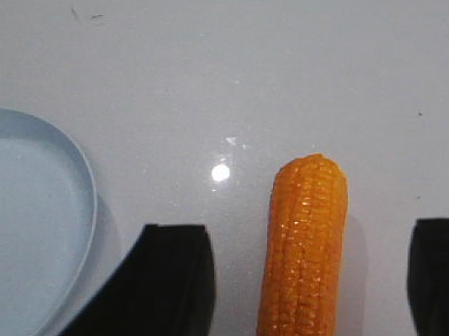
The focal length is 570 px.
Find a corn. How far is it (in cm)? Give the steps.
Location: (295, 333)
Opposite edges: (264, 273), (336, 280)
Span in the image = sqrt((336 - 264)**2 + (280 - 273)**2) = 72 px
Actual span ~ 3.8 cm
Depth = focal length * actual span / span in the image = 570 * 3.8 / 72 = 30.1 cm
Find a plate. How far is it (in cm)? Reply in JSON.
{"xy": [14, 183], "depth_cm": 38.4}
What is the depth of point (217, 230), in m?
0.35
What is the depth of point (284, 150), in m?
0.39
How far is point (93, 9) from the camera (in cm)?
48.8
